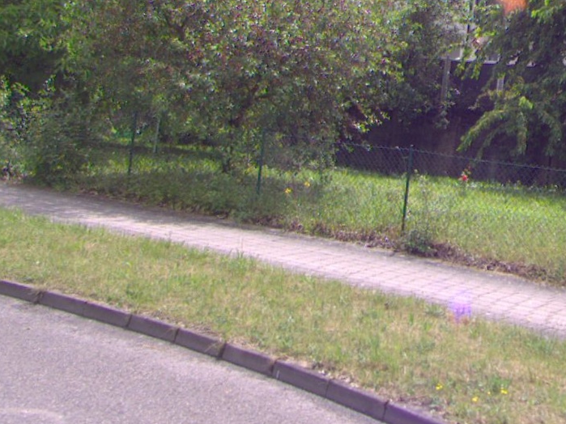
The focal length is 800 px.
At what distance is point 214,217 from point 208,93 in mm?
1750

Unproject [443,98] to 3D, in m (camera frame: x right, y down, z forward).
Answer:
(5.22, -3.59, 25.64)

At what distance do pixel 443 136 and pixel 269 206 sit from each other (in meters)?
14.9

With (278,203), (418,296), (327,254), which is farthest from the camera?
(278,203)

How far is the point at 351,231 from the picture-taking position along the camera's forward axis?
10885 mm

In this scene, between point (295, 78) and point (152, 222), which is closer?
point (152, 222)

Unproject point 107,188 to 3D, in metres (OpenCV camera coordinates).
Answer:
(-2.60, -0.36, 13.11)

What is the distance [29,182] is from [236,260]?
667cm

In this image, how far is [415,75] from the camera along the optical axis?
974 inches

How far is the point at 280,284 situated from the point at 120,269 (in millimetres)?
1464

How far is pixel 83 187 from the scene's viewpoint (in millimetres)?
13407

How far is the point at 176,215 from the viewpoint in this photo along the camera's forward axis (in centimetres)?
1175

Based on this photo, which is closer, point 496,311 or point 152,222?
point 496,311

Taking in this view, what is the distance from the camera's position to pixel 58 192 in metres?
13.1

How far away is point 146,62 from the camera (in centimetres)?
1280

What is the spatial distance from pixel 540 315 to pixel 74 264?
426 cm

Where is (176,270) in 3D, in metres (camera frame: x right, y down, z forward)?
(-0.94, 0.52, 7.80)

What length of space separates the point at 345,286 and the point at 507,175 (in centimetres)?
1809

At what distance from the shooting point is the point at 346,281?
763 centimetres

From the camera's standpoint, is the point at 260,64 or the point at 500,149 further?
the point at 500,149

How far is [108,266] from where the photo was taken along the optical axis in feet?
26.0

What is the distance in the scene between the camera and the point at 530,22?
745 inches

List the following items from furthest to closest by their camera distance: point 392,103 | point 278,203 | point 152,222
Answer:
point 392,103 > point 278,203 > point 152,222
